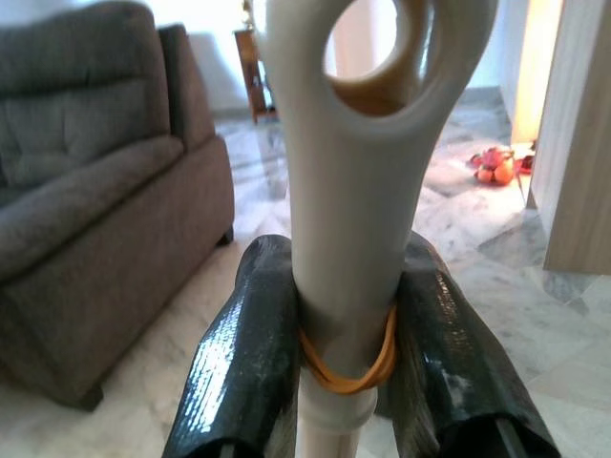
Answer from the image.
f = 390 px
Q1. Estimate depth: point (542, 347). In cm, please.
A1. About 97.3 centimeters.

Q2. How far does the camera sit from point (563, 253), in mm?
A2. About 1162 millimeters.

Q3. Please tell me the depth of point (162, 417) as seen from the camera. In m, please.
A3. About 0.984 meters.

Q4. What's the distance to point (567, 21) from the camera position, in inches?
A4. About 46.3 inches.

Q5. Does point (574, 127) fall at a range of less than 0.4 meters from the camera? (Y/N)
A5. N.

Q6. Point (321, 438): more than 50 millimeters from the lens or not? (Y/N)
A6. Y.

